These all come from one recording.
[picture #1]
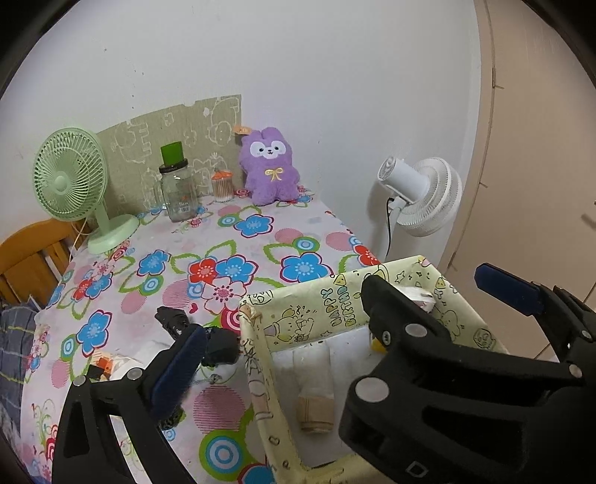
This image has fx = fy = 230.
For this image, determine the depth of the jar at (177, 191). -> The camera is 45.0 centimetres from the jar at (177, 191).
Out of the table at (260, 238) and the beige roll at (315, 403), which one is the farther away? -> The farther one is the table.
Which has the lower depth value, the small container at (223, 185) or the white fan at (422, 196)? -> The small container is closer to the camera.
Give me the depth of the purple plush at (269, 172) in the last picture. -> About 51.6 centimetres from the camera.
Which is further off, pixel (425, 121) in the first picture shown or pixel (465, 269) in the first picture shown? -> It would be pixel (465, 269) in the first picture shown.
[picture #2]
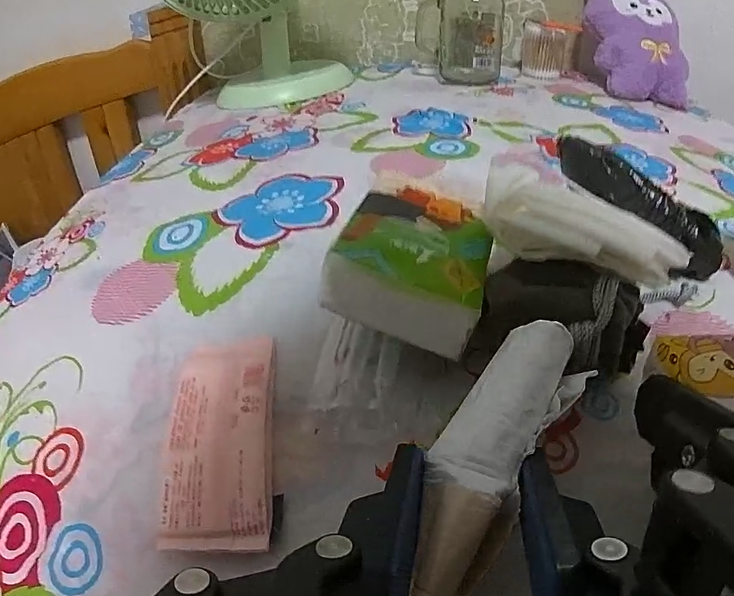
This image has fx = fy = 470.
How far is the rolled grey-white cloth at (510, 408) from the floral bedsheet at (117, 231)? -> roughly 29.8 centimetres
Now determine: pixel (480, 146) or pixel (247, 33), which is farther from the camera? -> Pixel (247, 33) is further.
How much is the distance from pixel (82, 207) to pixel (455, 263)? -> Looks like 34.8 centimetres.
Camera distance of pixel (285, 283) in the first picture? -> That's 33.5 centimetres.
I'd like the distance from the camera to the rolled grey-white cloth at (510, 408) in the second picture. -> About 11.2 centimetres from the camera.
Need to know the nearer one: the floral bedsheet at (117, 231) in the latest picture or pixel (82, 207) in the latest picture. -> It looks like the floral bedsheet at (117, 231) in the latest picture is nearer.
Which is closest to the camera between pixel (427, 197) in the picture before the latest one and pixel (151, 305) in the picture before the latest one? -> Pixel (151, 305) in the picture before the latest one, it seems.
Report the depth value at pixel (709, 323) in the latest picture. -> I'd say 17.8 centimetres.
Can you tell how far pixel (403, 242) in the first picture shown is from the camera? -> It's 105.8 centimetres away.
